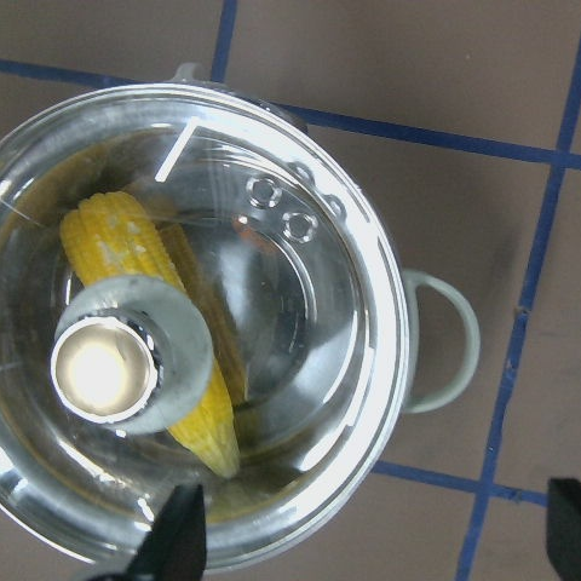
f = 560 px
Should the gripper go up or down in the onboard camera view so it's aimed squarely at the corn at <108, 236>? Return JSON. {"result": "up"}
would 11 inches of forward travel leave the gripper short of the corn at <108, 236>
Return JSON. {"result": false}
From the jaws, how far left or right is the corn at <108, 236> (inches)? Return JSON. Count right as positive. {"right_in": -5.4}
